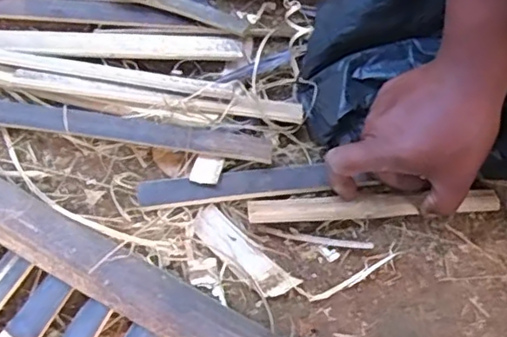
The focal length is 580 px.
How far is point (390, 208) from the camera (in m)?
0.475
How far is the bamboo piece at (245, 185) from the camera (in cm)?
48.4
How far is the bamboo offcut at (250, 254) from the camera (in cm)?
47.1
